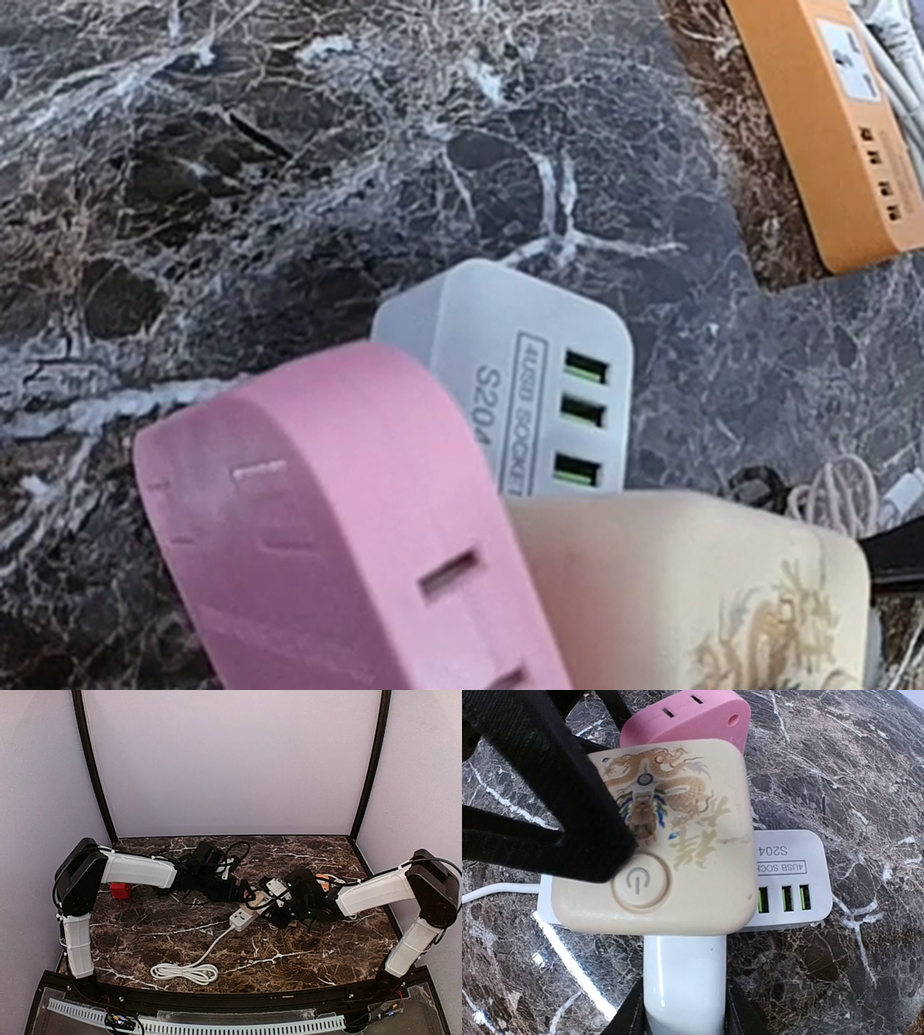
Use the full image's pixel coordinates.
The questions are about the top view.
Can you estimate how far pixel 426,607 is from the pink block at 355,587 in millimetres? Leave out the unit.

6

Depth comparison between the pink block at 355,587 and the orange power strip at 822,78: which is farther?

orange power strip

I'd like to know the distance between pixel 911,445 and the orange power strip at 822,78. Answer in millimetres. Leave out the unit.

155

what's the real distance pixel 689,132 to pixel 389,536
Answer in millimetres. Leave out the unit.

217

What's the depth to pixel 659,561 in millimetres? Leave out the unit.

78

How far from the camera would you say pixel 426,607 is in millimetres? Leave out the unit.

64

Is it pixel 636,452 or pixel 689,132 that's farther from the camera?

pixel 689,132

